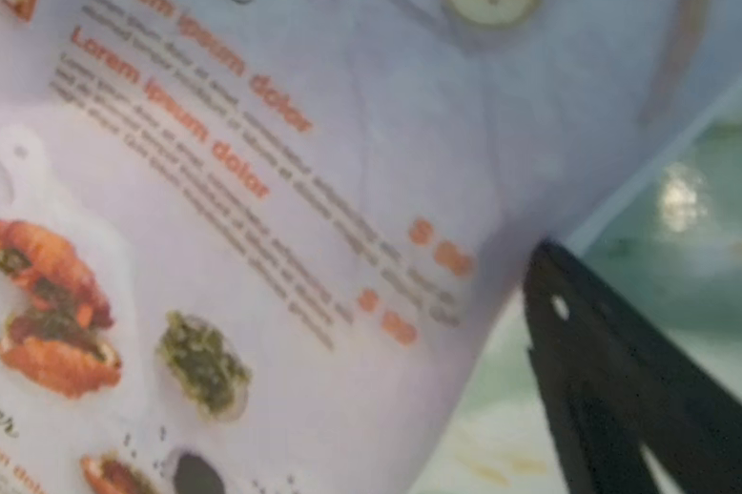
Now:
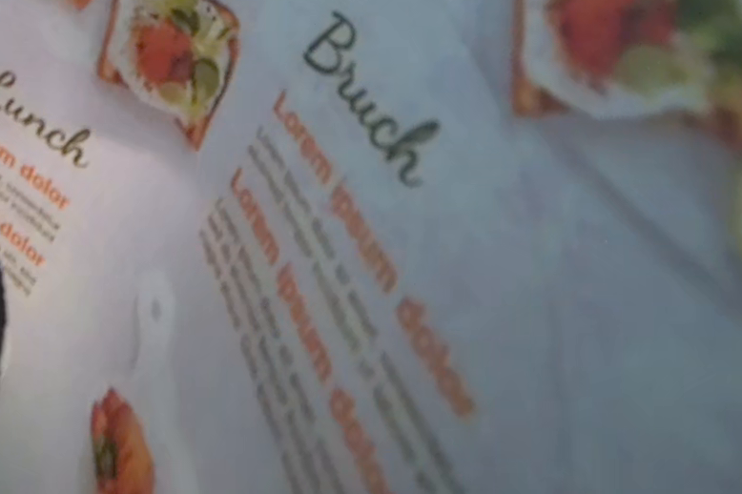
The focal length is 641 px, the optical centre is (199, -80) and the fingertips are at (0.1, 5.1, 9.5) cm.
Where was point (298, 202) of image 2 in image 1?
[147, 35]
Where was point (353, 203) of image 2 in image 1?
[198, 24]
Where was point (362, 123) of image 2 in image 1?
out of view
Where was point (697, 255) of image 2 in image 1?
[428, 10]
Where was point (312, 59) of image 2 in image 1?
out of view
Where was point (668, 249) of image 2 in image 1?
[413, 10]
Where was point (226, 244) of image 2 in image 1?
[81, 83]
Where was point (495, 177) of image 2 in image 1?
out of view
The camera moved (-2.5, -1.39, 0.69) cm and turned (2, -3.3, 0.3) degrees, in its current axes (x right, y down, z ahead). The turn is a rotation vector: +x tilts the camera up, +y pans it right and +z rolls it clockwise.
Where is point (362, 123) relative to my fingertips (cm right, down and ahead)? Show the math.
Match in image 1: out of view, so can't triangulate
Estimated depth ≈ 9.7 cm
Right of the camera ≈ 2.5 cm
Down from the camera ≈ 2.9 cm
From the fingertips = (right, down, depth) - fingertips = (2.5, 2.9, 9.7) - (0.1, 5.1, 9.5) = (2.4, -2.2, 0.2) cm
Would the fingertips close on that exact spot? no
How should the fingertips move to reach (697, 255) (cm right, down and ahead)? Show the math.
Match in image 1: (428, 10)
Lens distortion: small
Without the rotation = (428, 10) rotated by (-2, 3.3, -0.3) degrees = (473, 34)
Shift in x = 473 - 697 = -224 px
Pixels from centre = 473 - 199 = 274 px
Depth = (focal length * move right - pixels from centre * move ahead) / shift = (641 * (-2.5) - 274 * 0.69) / (-224) = (-1602.5 - 189.06) / (-224) = -1791.56 / (-224) = 8.0 cm
Right of the camera ≈ 6.2 cm
Down from the camera ≈ 3.9 cm
From the fingertips = (right, down, depth) - fingertips = (6.2, 3.9, 8.0) - (0.1, 5.1, 9.5) = (6.1, -1.2, -1.5) cm
Would the fingertips close on that exact spot? no
